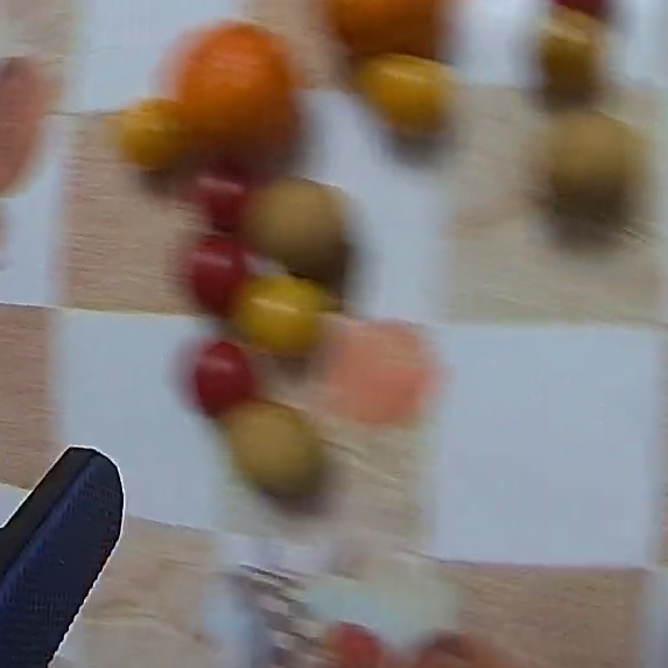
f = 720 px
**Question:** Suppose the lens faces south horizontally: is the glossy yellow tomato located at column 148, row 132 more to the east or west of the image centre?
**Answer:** east

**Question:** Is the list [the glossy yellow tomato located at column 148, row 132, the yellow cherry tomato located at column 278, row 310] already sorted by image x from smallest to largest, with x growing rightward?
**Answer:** yes

